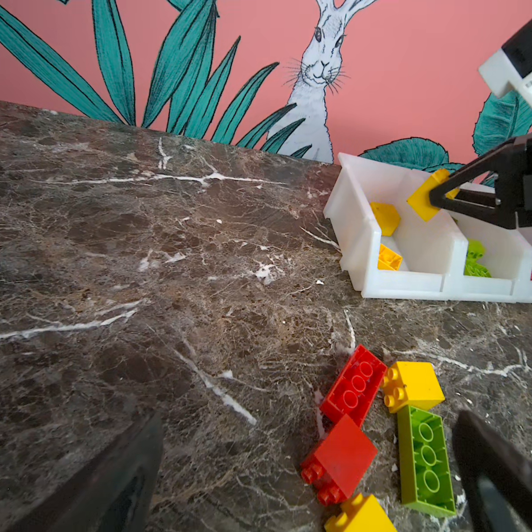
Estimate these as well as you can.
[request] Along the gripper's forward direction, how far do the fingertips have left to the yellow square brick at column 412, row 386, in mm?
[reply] 119 mm
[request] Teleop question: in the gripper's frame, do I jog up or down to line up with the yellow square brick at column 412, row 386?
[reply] down
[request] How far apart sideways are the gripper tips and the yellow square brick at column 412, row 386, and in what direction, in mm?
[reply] 91 mm to the right
